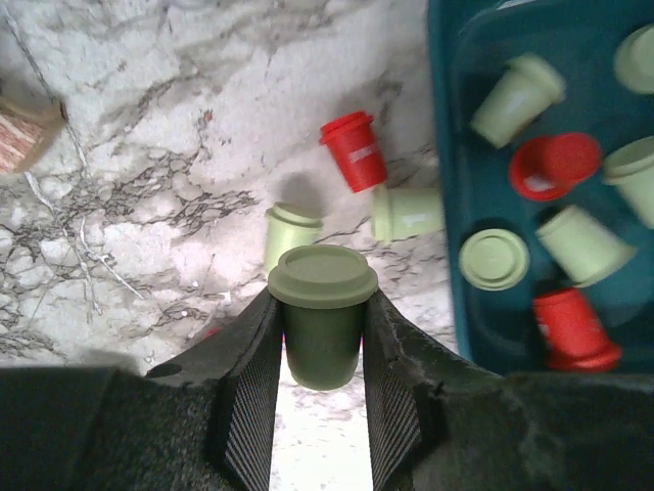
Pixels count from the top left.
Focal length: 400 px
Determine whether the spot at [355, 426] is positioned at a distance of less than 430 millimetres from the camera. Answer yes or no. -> yes
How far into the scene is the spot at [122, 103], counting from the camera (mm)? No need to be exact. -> around 290 millimetres
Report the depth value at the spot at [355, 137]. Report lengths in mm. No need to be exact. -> around 228 millimetres
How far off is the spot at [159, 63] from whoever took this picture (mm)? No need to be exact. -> around 283 millimetres
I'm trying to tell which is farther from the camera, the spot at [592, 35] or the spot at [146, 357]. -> the spot at [146, 357]
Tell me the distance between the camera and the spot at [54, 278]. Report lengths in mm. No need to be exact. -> around 310 millimetres
